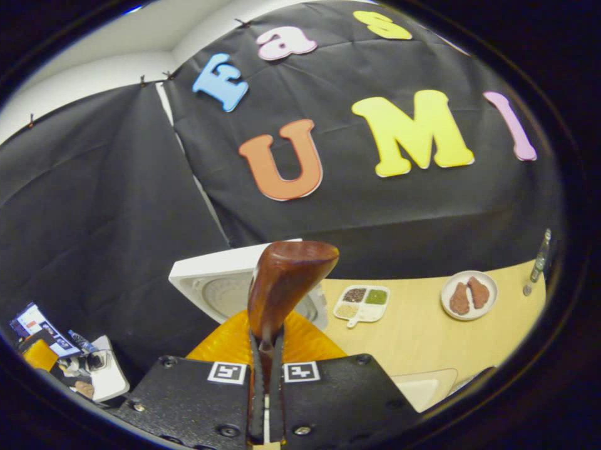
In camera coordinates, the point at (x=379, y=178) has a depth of 0.63 metres.
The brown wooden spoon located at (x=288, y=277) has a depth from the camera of 0.08 metres.
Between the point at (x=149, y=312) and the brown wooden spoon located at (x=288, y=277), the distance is 1.15 metres.
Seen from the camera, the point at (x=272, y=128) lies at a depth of 0.67 metres.
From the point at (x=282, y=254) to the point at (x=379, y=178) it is 0.64 metres.
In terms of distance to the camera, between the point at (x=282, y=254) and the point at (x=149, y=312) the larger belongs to the point at (x=149, y=312).
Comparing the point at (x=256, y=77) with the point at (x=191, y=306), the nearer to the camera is the point at (x=256, y=77).
